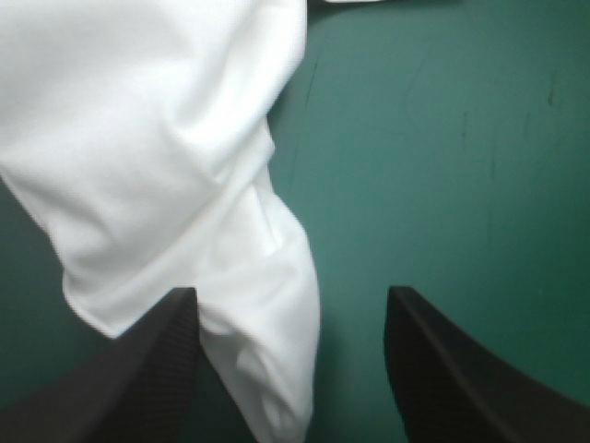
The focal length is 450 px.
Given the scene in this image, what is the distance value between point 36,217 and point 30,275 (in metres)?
0.019

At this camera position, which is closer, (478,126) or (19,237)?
(19,237)

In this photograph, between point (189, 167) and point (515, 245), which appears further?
point (515, 245)

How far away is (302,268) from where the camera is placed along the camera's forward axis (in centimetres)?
13.1

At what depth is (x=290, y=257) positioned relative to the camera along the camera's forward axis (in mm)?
130

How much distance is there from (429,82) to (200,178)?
0.358 ft

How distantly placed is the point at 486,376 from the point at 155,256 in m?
0.086

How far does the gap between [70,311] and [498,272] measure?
0.460 feet

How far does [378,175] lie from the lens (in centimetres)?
16.5

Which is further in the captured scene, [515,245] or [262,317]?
[515,245]

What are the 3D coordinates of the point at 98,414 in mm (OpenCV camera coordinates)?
(-27, 30, 64)

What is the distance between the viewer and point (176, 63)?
0.127 m

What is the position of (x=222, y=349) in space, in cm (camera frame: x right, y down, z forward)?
(-1.9, 4.2, 12.8)

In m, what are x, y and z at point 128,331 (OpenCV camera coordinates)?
(-0.033, 0.027, 0.092)

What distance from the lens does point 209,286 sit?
0.124m

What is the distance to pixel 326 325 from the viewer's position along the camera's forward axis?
144mm

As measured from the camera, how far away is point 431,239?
162mm

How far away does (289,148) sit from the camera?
16.1cm

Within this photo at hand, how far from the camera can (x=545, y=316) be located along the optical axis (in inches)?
6.39

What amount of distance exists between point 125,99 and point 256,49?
1.74 inches

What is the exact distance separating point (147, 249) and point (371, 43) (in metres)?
0.121
